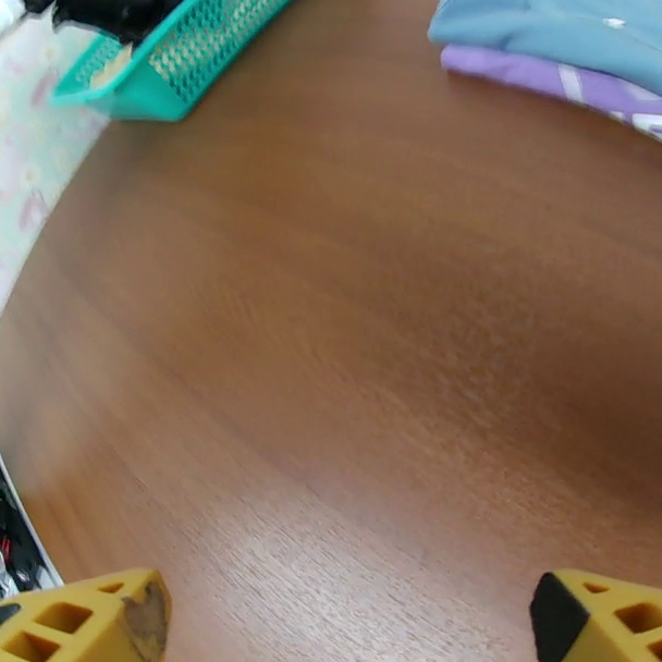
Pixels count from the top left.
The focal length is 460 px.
Operator: Sideways, where's the purple T-shirt at pixel (605, 100) compared to the fingertips?
Robot: Right: 5.9 inches
Operator: Would moving the gripper 10 inches in its pointing direction leave it still before the purple T-shirt at pixel (605, 100)? Yes or no?
Robot: No
